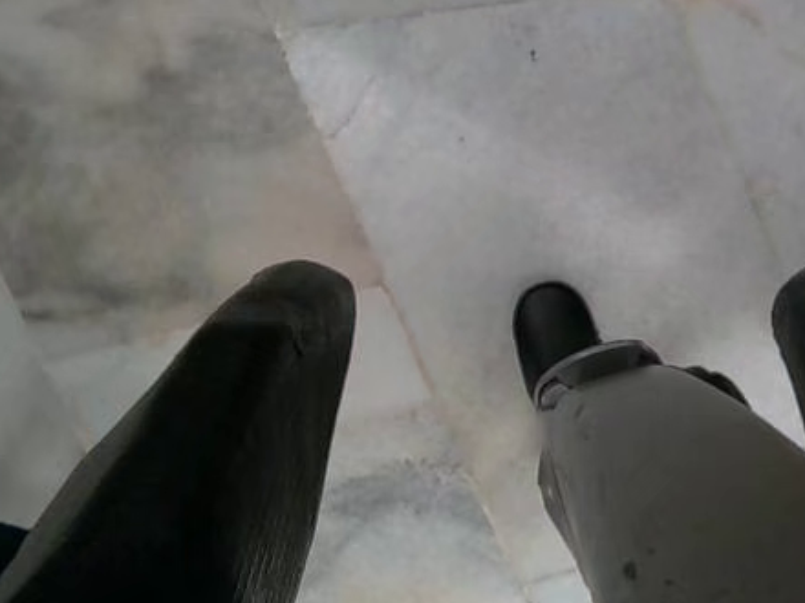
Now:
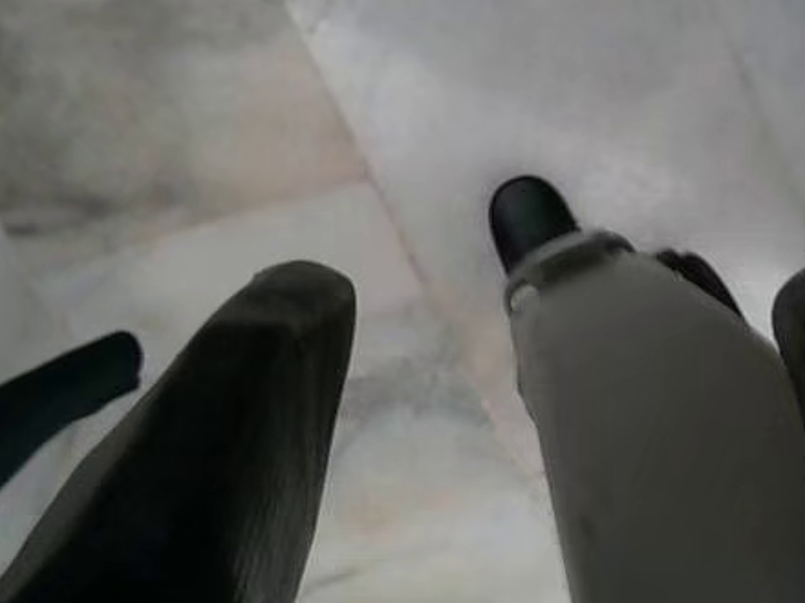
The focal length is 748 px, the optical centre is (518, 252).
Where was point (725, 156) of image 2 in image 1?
[733, 277]
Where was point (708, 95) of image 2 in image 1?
[719, 218]
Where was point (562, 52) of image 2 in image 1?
[578, 169]
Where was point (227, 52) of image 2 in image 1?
[250, 153]
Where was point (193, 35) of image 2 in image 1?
[217, 135]
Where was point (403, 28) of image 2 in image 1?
[423, 138]
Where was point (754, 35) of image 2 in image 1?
[766, 161]
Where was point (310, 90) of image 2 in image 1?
[328, 194]
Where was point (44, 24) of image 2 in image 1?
[73, 118]
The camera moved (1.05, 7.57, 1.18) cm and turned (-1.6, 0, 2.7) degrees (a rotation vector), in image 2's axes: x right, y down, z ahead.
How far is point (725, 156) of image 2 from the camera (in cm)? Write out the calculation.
In image 1: (733, 277)
Lens distortion: small
Corrected for the turn = (733, 277) rotated by (1.6, 0, -2.7) degrees = (733, 246)
Parallax in y = 246 - 156 = 90 px
Pixels from centre = 246 - 252 = -6 px
Depth = (focal length * move down - pixels from centre * move ahead) / parallax = (748 * 7.57 - (-6) * 1.18) / 90 = (5662.36 - (-7.08)) / 90 = 5669.44 / 90 = 63.0 cm
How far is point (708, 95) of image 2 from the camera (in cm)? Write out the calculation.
In image 1: (719, 218)
Lens distortion: small
Corrected for the turn = (719, 218) rotated by (1.6, 0, -2.7) degrees = (717, 188)
Parallax in y = 188 - 95 = 93 px
Pixels from centre = 188 - 252 = -64 px
Depth = (focal length * move down - pixels from centre * move ahead) / parallax = (748 * 7.57 - (-64) * 1.18) / 93 = (5662.36 - (-75.52)) / 93 = 5737.88 / 93 = 61.7 cm
